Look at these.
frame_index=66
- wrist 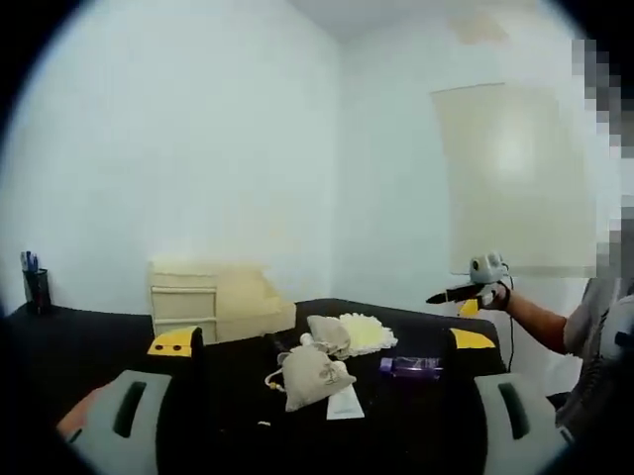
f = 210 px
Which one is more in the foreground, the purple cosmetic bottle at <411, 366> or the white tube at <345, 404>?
white tube
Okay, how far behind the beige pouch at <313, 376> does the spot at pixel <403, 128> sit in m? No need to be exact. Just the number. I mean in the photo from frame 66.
0.54
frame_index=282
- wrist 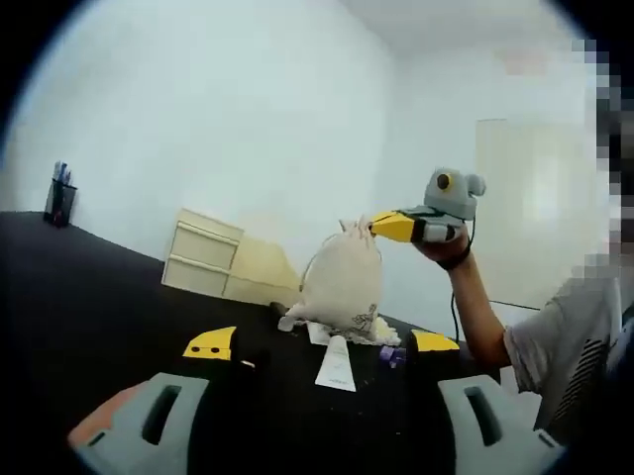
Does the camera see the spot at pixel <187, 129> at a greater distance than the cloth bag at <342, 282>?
yes
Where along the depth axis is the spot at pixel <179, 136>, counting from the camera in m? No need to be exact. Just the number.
0.43
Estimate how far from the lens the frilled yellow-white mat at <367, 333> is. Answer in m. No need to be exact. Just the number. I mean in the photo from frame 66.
0.44
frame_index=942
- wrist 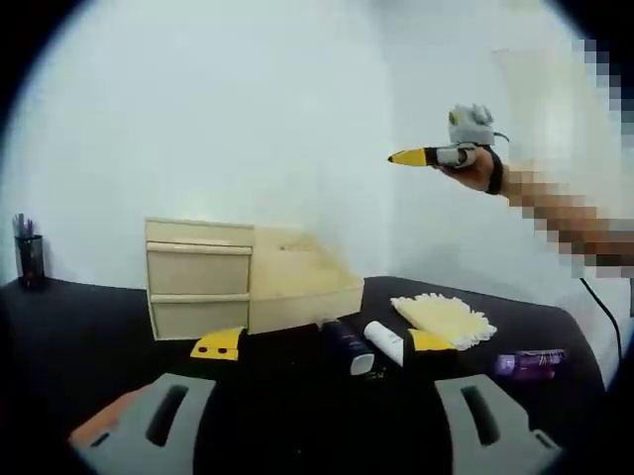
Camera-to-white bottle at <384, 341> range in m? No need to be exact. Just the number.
0.23
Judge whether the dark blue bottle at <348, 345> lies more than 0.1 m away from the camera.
yes
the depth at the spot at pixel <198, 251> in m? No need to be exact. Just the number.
0.20
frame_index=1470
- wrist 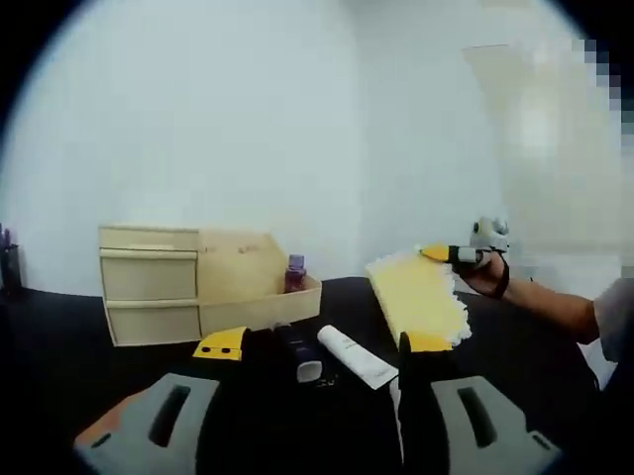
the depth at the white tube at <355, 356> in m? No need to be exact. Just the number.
0.21
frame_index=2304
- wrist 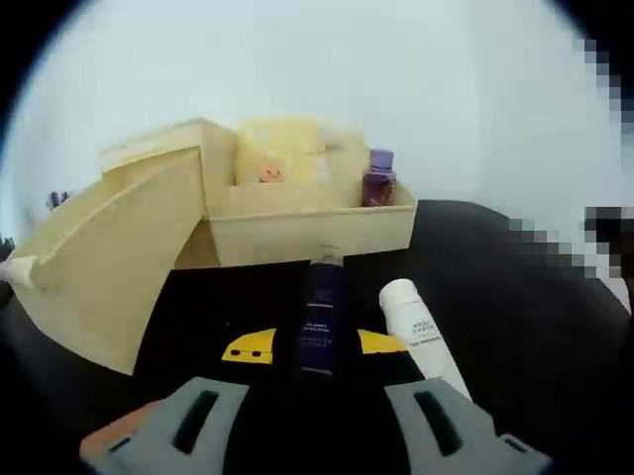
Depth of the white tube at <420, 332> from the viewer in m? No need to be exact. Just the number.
0.10
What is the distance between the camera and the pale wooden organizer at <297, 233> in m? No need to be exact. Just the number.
0.20
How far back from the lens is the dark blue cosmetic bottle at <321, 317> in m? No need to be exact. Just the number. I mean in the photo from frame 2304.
0.11
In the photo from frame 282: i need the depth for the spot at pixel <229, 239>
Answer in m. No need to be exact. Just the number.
0.38
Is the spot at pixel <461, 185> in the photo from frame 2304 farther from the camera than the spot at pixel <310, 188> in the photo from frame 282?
no
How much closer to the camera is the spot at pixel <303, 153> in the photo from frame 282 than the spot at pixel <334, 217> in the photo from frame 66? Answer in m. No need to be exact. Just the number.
0.24
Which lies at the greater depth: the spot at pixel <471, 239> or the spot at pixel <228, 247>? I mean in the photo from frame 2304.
spot at pixel <471, 239>
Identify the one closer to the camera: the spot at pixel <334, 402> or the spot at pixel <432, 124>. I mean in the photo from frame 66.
spot at pixel <334, 402>
